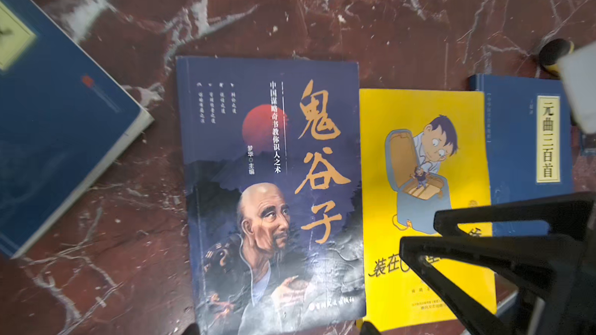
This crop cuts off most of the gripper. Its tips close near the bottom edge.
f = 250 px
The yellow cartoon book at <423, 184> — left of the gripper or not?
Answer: No
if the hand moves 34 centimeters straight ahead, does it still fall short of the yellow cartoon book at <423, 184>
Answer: No
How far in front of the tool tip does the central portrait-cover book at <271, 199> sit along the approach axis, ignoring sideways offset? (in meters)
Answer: 0.123
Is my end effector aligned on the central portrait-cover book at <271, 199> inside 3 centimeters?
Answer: Yes
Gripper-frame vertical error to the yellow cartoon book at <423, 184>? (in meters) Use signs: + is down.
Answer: 0.021
